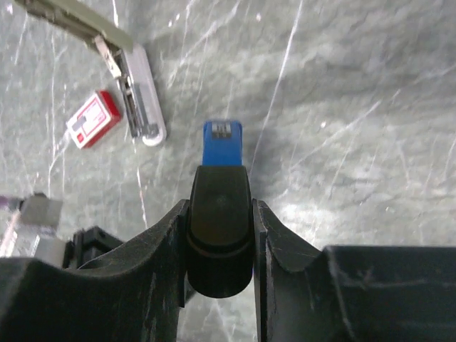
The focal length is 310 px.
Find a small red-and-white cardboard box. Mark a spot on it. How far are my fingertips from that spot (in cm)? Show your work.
Where the fingertips would meet: at (223, 208), depth ≈ 14.9 cm
Small red-and-white cardboard box: at (93, 117), depth ≈ 35.1 cm
Forward = object depth - fingertip depth = 35.1 - 14.9 = 20.2 cm
Right of the fingertips ≈ -15.6 cm
Down from the fingertips ≈ -7.7 cm
Distance = sqrt(forward^2 + right^2 + down^2) = sqrt(20.2^2 + (-15.6)^2 + (-7.7)^2) = 26.7 cm
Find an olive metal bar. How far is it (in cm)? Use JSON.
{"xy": [67, 16], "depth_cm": 25.2}
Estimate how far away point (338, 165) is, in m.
0.261
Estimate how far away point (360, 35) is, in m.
0.235
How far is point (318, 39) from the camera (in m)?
0.249
